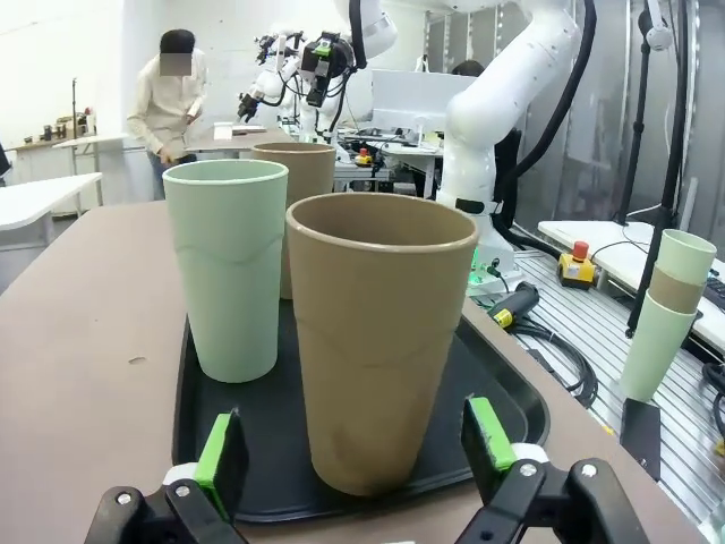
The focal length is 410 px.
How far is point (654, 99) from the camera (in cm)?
220.3
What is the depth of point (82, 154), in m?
2.94
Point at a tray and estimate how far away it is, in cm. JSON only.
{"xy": [283, 487], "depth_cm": 21.7}
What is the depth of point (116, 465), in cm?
21.2
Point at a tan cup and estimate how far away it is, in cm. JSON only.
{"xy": [381, 261], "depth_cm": 14.2}
